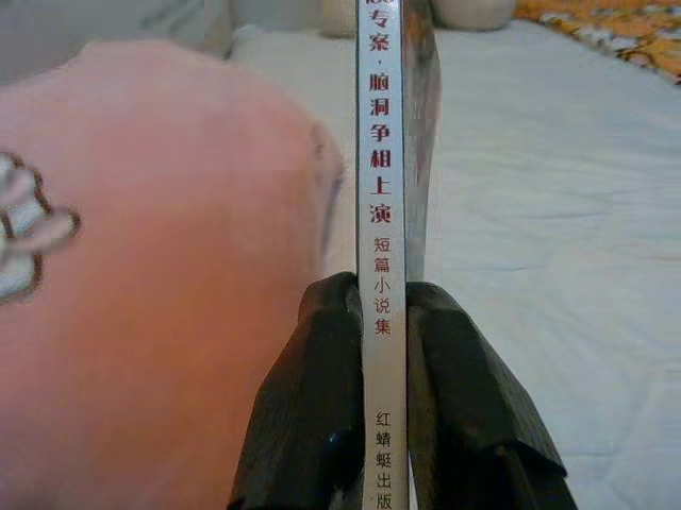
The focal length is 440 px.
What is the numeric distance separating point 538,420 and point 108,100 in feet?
0.853

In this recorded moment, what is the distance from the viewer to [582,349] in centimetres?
30.1

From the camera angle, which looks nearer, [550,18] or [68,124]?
[68,124]

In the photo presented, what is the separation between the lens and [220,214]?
0.212m

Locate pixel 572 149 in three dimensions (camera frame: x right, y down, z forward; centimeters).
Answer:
(28.6, -13.5, 54.2)

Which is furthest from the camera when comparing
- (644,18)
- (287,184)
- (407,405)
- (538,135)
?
(644,18)

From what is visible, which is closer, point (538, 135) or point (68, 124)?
point (68, 124)

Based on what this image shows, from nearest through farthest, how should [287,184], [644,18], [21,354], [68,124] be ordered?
[21,354]
[68,124]
[287,184]
[644,18]

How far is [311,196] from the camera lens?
0.906ft

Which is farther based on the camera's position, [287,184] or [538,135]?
[538,135]

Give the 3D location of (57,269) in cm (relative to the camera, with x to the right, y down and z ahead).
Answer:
(-10.8, 0.5, 16.1)

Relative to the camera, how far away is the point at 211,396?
0.556 ft

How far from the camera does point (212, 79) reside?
0.965 ft

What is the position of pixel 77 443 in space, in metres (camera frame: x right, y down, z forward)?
(-0.092, 0.064, 0.146)

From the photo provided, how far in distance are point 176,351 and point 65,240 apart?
61mm

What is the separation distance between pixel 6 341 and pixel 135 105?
146mm

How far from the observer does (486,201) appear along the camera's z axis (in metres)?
0.445

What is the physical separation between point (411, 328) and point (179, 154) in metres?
0.185

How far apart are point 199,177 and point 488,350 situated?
0.186 m

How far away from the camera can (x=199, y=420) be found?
16.5cm

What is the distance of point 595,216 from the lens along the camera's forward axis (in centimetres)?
42.6

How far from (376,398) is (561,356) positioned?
262 mm

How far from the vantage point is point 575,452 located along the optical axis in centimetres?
25.5
